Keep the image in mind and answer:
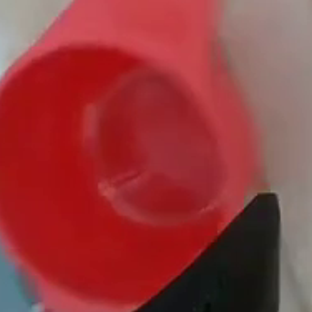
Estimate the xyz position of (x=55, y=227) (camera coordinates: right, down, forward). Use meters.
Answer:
(-0.034, 0.025, 0.201)

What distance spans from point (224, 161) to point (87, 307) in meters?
0.072

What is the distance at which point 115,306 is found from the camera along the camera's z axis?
7.32 inches

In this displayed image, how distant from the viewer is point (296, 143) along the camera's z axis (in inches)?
7.44

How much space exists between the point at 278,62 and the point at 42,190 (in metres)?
0.095

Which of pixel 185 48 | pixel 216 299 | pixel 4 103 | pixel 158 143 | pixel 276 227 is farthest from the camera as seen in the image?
pixel 158 143

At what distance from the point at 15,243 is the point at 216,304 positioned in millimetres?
142

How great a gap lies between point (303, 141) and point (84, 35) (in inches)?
3.28

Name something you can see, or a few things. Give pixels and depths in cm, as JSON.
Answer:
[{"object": "red cup", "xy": [120, 140], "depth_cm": 21.5}]

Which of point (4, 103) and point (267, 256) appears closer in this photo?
point (267, 256)

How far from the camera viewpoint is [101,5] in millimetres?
165

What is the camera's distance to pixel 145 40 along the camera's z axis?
0.159 metres

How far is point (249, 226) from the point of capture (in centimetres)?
8.7

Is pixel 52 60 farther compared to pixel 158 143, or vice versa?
pixel 158 143

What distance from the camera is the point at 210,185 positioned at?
8.03 inches

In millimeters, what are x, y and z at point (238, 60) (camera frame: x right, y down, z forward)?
(30, -34, 191)

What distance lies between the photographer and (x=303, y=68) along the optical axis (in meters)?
0.181

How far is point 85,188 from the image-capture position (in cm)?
21.2
